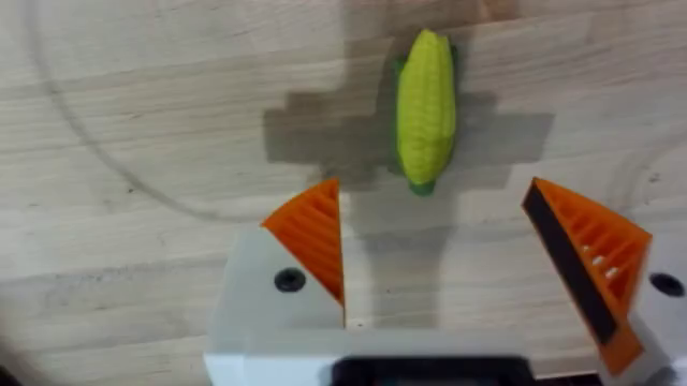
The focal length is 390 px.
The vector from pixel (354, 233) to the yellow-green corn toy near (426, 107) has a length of 10.6 cm.
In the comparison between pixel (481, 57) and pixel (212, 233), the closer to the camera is pixel (481, 57).
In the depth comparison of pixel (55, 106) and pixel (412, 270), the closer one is pixel (55, 106).
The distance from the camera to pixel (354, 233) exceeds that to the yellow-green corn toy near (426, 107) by 7.0 cm.
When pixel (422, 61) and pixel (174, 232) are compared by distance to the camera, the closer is pixel (422, 61).
